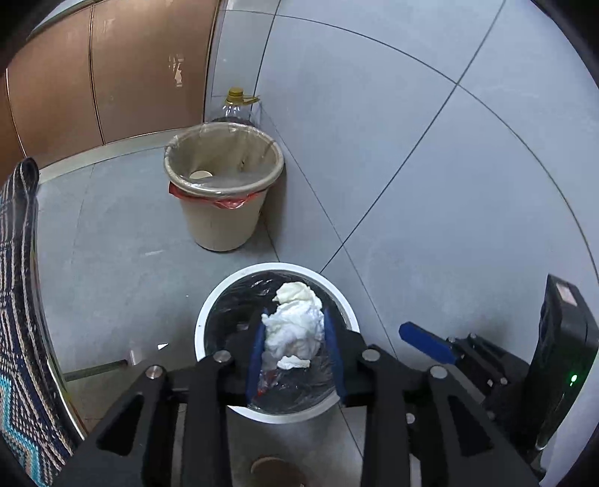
| which farther pixel (403,101) vs the white bin seen at (198,330) | the white bin seen at (198,330) |
| closer to viewer pixel (157,101) vs pixel (178,124) | pixel (157,101) |
| lens-to-pixel (353,359) distance | 8.2 centimeters |
| pixel (455,240) distance from viewpoint | 19.3 centimeters |
| pixel (353,276) z-depth | 36.9 centimeters |
| real distance pixel (353,276) to the white bin seen at (198,330) | 25.2 centimeters |
| spatial distance pixel (353,359) to pixel (168,222) | 70.7 centimeters |
